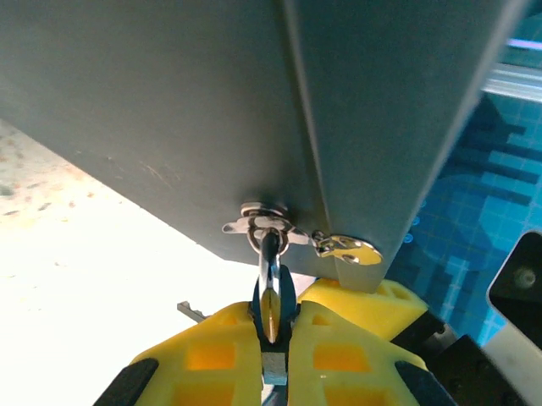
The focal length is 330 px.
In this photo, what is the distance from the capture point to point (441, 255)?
615mm

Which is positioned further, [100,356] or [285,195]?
[100,356]

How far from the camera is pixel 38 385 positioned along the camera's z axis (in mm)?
123

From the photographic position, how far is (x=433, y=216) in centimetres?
63.2

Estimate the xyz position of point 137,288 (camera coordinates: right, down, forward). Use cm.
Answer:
(-6.4, 4.1, 15.6)

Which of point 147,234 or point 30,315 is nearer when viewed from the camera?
point 30,315

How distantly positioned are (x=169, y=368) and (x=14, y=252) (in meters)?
0.073

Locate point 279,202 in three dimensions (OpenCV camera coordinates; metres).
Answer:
(0.002, 0.000, 0.080)

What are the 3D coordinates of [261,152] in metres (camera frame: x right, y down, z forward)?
(-0.002, -0.009, 0.063)

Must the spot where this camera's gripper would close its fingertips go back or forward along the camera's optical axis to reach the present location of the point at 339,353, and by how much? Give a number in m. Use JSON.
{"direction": "back", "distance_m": 0.024}

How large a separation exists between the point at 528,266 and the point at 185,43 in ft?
0.554

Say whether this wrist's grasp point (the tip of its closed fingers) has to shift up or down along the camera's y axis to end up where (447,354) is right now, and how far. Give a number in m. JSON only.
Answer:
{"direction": "down", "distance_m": 0.040}

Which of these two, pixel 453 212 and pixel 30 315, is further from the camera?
pixel 453 212

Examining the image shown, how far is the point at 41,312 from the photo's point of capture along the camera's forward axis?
114mm

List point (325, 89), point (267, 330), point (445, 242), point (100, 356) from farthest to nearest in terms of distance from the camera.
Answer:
point (445, 242) → point (100, 356) → point (267, 330) → point (325, 89)

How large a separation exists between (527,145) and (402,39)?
2.409 feet

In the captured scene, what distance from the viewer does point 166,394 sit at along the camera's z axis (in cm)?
5.3

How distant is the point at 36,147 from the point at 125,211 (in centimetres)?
4.5

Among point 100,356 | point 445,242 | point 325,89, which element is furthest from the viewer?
point 445,242

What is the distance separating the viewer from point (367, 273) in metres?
0.122

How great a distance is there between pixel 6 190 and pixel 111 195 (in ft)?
0.118

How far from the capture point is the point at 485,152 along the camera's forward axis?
0.622 meters

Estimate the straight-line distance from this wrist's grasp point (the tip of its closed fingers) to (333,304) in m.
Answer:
0.066

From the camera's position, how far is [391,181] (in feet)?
0.203

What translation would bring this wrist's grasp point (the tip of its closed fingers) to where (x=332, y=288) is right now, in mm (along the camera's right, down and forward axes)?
(27, 5, 57)

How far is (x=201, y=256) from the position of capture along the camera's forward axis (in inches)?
7.93

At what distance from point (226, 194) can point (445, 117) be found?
56 mm
